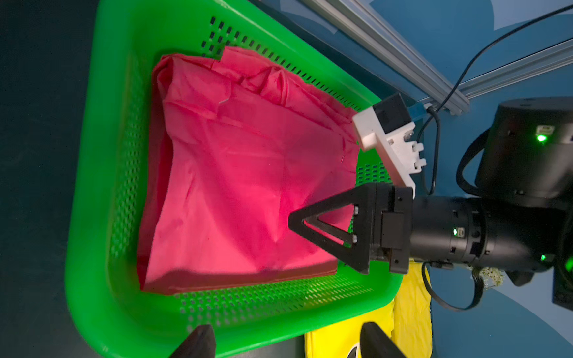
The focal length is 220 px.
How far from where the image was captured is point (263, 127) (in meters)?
0.241

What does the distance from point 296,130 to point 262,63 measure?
0.072m

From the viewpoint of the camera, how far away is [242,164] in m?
0.225

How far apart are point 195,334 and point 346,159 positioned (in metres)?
0.260

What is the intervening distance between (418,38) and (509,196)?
1.319 feet

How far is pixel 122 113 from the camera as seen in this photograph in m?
0.146

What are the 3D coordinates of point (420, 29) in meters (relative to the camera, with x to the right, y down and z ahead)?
(0.247, -0.258, 0.419)

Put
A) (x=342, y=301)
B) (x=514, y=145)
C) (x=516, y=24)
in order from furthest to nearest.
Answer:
(x=516, y=24), (x=342, y=301), (x=514, y=145)

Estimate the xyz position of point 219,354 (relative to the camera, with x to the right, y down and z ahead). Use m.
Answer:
(-0.050, 0.122, 0.158)

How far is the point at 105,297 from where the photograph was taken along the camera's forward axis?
0.131m

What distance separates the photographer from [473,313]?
554mm

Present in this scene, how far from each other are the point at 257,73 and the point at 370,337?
232 millimetres

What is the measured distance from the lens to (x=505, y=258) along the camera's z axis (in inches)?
6.23

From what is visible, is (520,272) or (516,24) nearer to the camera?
(520,272)

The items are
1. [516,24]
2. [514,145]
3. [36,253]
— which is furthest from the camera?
[516,24]

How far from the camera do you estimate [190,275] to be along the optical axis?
0.628 ft

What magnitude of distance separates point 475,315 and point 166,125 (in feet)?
2.600

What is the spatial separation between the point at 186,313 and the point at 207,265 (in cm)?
3.8

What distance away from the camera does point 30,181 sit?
17.6 centimetres

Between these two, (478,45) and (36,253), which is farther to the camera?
(478,45)

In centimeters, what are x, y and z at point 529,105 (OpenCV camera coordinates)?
(16.5, -4.6, 14.9)

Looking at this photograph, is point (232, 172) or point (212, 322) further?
point (232, 172)

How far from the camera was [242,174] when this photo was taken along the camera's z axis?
0.736ft
